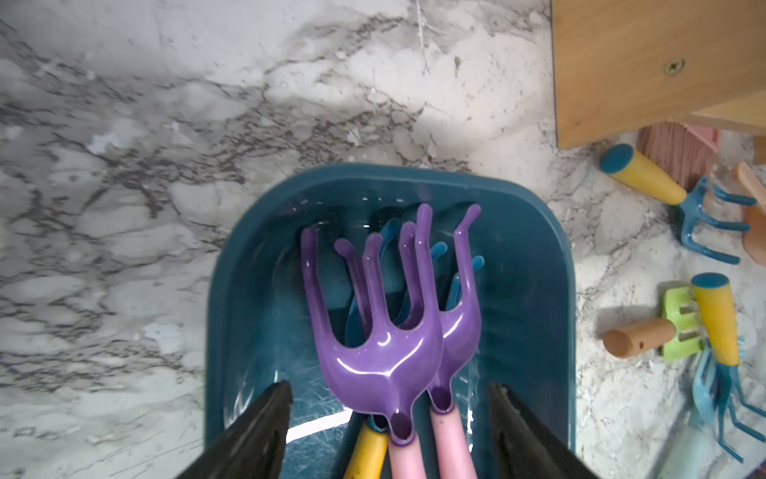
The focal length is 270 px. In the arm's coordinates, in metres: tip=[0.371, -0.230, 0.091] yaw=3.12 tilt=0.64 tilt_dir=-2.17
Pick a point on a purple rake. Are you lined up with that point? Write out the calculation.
Purple rake: at (382, 357)
Going straight down, the gripper lands at: (359, 361)
Gap right in the image ≈ 0.011 m
Gap up in the image ≈ 0.001 m
Image right, in the arm's axes = (cos(yaw), sin(yaw)) = (cos(3.12), sin(3.12)) = (-1.000, 0.022)
Image up, in the arm's axes = (-sin(yaw), cos(yaw)) = (-0.022, -1.000)
Move = gap right * image right + gap up * image up = 0.011 * (-1.000, 0.022) + 0.001 * (-0.022, -1.000) = (-0.011, -0.001) m
Goal = tip + move = (0.371, -0.230) + (-0.011, -0.001) = (0.360, -0.231) m
Distance to move = sqrt((-0.011)^2 + (-0.001)^2) = 0.011 m
Lined up (within 0.02 m)? 0.011 < 0.02, so yes
